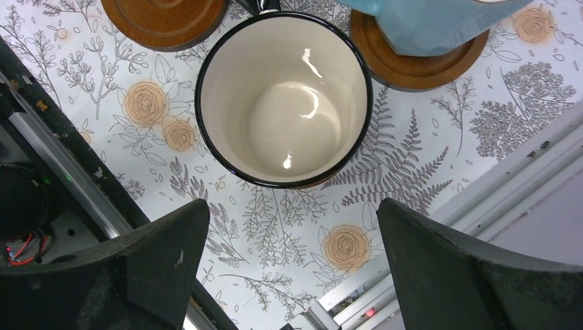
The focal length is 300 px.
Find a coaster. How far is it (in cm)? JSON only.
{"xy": [166, 24], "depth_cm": 24.6}
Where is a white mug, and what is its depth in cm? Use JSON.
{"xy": [284, 91], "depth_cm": 21.7}
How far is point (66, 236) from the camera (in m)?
0.27
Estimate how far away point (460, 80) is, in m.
0.25
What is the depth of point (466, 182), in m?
0.25
